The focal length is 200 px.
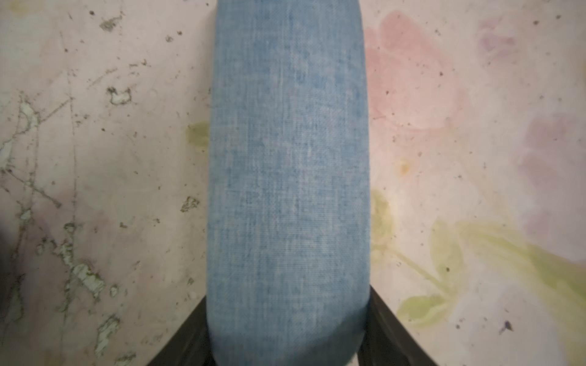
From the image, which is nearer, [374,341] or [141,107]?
[374,341]

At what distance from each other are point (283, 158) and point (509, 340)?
5.79 inches

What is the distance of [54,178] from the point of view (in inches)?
4.04

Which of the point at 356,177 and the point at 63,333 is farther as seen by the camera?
the point at 63,333

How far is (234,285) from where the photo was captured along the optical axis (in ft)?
0.22

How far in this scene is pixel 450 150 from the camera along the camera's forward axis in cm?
11.1

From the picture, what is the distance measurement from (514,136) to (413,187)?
64mm

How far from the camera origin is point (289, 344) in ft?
0.22

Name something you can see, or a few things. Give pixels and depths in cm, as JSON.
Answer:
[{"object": "blue eyeglass case", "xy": [287, 177], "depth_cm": 6.8}]

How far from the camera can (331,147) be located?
7.2 centimetres

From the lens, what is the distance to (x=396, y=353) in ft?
0.22

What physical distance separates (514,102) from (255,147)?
0.484 feet

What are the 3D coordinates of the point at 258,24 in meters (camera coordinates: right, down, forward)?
(-0.011, -0.051, 0.073)

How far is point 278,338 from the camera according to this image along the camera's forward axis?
6.6cm

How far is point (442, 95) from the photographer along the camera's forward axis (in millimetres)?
113

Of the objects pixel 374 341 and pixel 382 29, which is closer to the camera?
pixel 374 341

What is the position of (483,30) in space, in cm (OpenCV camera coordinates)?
(11.1, -7.9, 11.6)

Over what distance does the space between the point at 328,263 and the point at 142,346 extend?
0.10m
